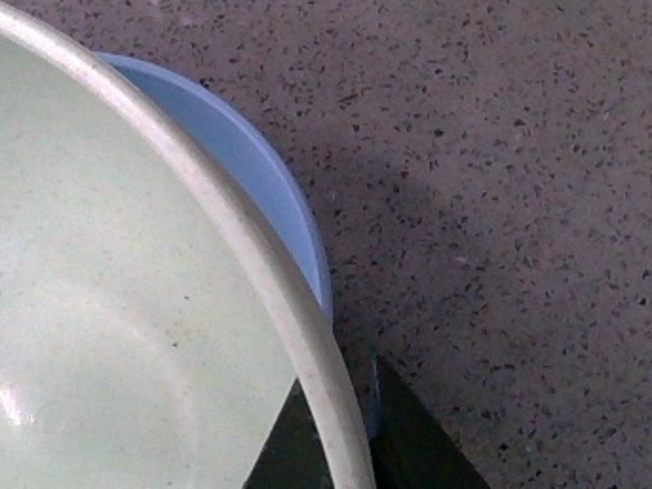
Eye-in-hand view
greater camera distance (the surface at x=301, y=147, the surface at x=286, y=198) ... the surface at x=301, y=147
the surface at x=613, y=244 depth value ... 233 mm
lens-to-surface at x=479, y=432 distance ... 215 mm
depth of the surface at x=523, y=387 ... 219 mm
